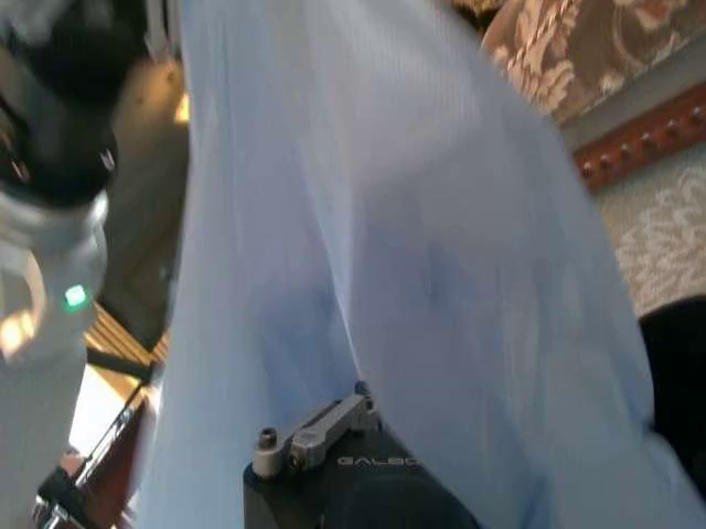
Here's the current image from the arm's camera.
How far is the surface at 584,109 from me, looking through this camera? About 28.0 inches.
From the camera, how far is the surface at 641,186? About 33.8 inches.
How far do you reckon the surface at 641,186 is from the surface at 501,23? About 18.1 inches.
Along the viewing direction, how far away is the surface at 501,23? About 30.3 inches.
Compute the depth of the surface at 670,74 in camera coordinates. About 26.3 inches.
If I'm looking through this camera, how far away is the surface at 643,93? About 27.8 inches.
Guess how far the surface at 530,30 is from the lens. About 27.7 inches.
